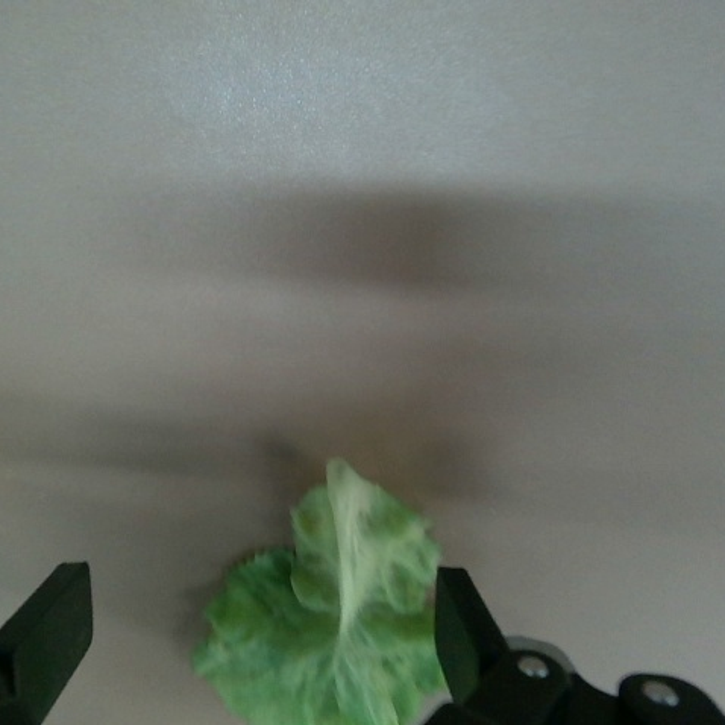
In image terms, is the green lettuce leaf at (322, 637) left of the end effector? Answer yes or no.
No
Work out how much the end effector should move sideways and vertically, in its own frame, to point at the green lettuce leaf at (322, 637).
Right 1.8 centimetres, then down 6.5 centimetres
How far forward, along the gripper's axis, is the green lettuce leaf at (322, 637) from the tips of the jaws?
7.8 centimetres
